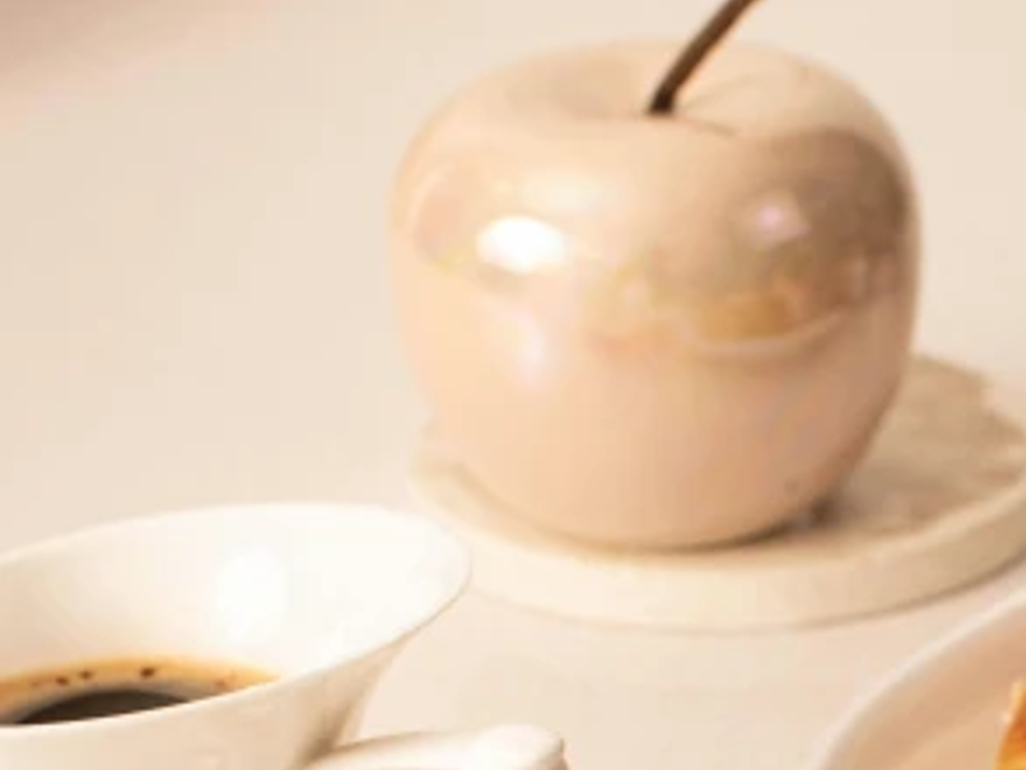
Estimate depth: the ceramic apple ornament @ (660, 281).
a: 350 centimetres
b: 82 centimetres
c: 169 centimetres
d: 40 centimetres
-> b
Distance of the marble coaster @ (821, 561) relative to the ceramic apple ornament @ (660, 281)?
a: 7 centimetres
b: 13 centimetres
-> a
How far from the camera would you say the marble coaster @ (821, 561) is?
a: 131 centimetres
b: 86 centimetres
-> b
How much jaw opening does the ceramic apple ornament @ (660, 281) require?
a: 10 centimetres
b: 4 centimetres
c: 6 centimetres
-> a
